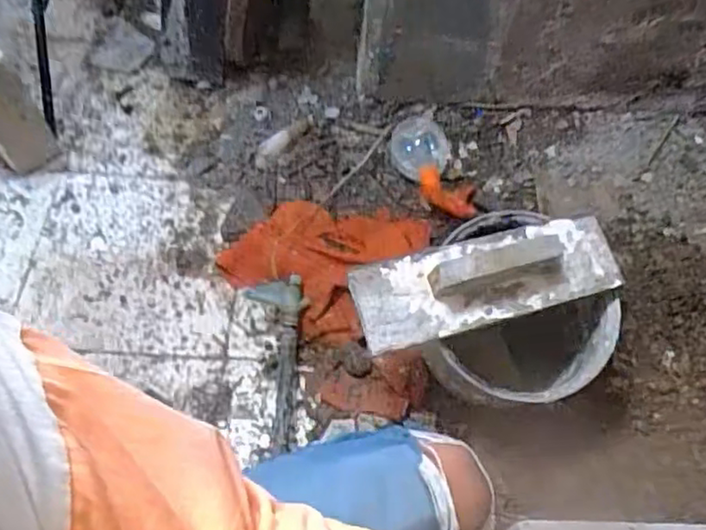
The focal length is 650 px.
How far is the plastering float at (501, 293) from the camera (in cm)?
73.8
